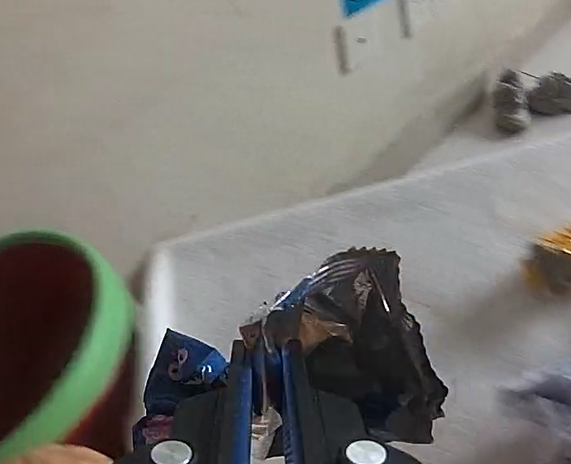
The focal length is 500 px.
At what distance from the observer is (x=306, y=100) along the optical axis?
0.789m

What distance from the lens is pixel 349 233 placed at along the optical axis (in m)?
0.369

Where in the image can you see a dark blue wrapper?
[186, 367]

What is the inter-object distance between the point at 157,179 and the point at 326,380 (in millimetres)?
576

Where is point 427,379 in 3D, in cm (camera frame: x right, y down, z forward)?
(3.9, 4.0, 12.9)

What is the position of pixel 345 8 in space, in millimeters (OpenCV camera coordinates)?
(100, -361, 750)

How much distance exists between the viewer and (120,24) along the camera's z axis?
20.63 inches

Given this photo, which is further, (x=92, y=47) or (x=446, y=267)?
(x=92, y=47)

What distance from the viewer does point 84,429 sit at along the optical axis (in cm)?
27.3

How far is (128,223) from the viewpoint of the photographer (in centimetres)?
66.3

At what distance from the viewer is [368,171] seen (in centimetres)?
98.9

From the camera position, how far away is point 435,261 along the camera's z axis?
0.336 m

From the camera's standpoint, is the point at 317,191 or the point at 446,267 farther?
the point at 317,191

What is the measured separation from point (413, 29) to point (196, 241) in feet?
2.337

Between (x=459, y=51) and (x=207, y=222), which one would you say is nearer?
(x=207, y=222)

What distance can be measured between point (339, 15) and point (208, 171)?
33.0 centimetres

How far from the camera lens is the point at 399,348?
129 millimetres

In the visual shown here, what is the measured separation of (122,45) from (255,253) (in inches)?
13.07
